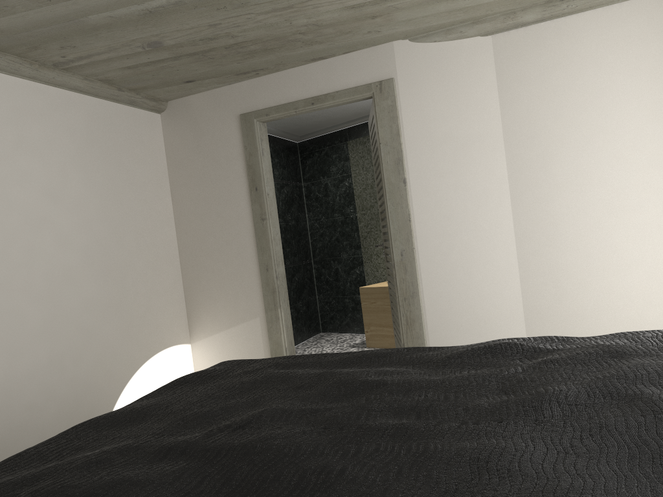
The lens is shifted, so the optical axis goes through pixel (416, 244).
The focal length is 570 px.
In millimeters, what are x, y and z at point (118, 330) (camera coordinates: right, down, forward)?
(-2359, 683, 4484)

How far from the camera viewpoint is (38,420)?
372 centimetres

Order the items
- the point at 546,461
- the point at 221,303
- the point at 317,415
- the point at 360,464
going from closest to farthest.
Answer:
the point at 546,461
the point at 360,464
the point at 317,415
the point at 221,303

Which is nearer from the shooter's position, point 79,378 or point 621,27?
point 621,27

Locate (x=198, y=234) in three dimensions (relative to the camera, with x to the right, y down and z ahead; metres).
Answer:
(-2.01, -0.09, 5.21)

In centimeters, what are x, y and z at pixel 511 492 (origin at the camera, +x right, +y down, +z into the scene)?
(19, 51, 115)

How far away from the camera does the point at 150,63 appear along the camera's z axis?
13.7 ft

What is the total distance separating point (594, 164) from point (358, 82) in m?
1.91

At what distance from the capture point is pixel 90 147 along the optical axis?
441cm

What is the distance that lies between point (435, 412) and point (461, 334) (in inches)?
104

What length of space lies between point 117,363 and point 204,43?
2.54m

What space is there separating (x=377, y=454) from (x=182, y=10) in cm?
300

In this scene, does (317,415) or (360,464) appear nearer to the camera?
(360,464)

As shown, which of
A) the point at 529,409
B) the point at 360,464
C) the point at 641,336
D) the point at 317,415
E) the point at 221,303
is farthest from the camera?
the point at 221,303

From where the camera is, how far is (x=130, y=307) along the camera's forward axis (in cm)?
464

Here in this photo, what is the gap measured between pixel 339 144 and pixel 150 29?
417 centimetres

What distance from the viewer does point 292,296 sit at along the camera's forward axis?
7533 mm

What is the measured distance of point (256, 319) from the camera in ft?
16.5

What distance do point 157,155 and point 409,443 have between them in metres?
4.57

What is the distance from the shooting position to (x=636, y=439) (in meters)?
1.35

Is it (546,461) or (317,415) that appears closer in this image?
(546,461)

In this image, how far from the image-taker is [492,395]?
1.83 m

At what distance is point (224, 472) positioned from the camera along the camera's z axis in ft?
4.72
